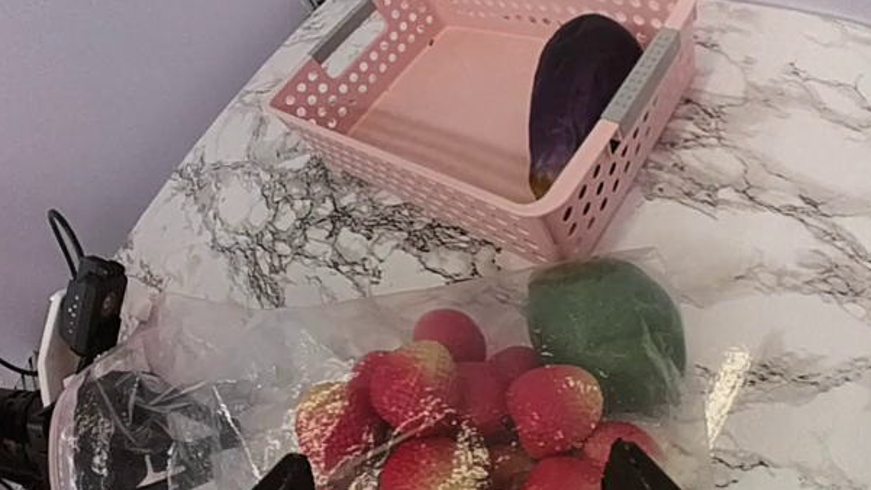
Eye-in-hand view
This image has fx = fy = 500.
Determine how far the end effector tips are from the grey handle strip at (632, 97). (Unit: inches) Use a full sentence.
From the end effector fingertips to the grey handle strip at (632, 97) it is 8.0 in.

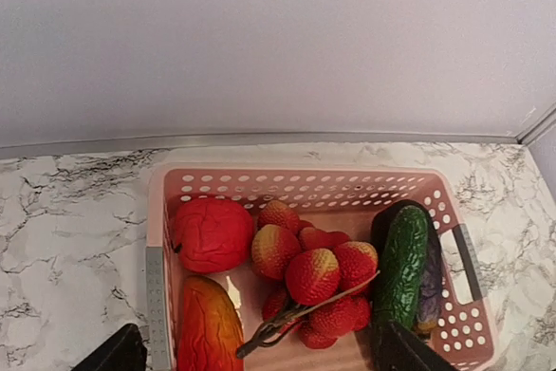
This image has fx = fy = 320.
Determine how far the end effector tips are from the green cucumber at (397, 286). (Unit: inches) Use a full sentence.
From the end effector fingertips to the green cucumber at (397, 286) it is 7.4 in.

